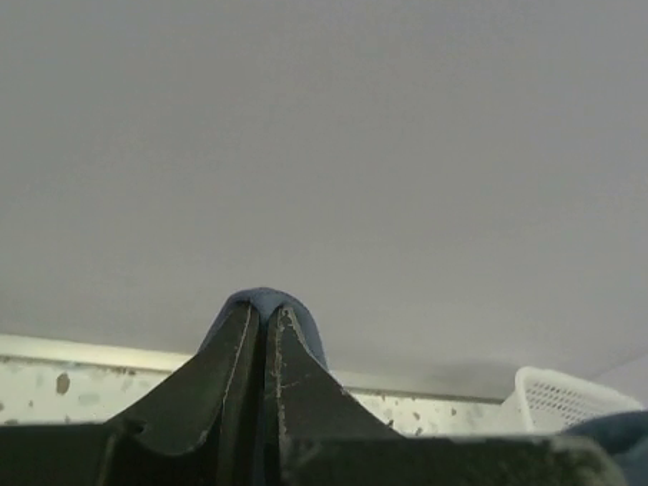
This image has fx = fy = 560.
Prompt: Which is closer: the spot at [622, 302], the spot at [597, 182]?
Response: spot at [597, 182]

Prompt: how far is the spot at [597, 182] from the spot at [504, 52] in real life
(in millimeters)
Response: 183

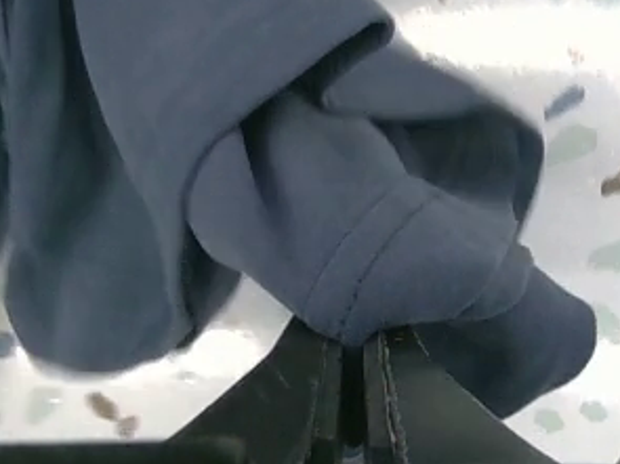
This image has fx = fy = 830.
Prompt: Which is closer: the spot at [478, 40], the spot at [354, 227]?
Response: spot at [354, 227]

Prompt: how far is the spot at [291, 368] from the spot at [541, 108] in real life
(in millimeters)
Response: 213

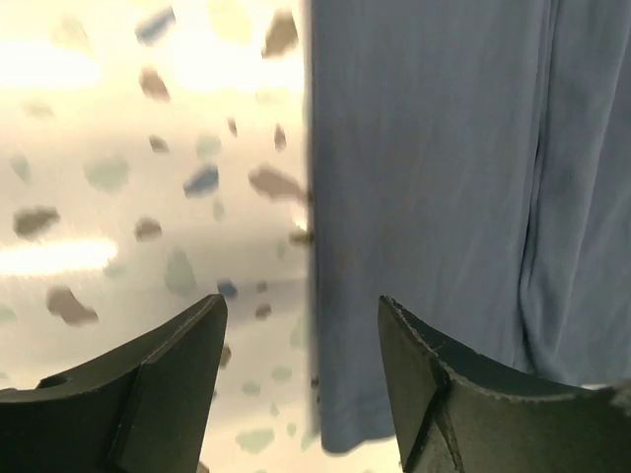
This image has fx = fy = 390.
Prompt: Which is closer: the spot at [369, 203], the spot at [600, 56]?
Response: spot at [369, 203]

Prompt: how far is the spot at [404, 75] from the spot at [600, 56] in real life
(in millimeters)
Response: 128

